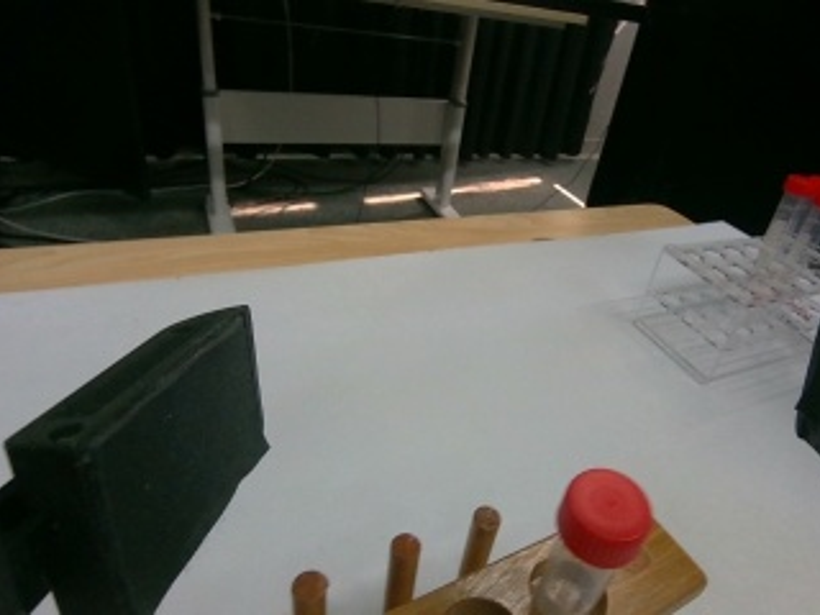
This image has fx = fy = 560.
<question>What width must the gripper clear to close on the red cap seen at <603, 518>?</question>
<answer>2.0 centimeters</answer>
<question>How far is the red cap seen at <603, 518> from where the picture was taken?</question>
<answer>12.7 centimeters</answer>
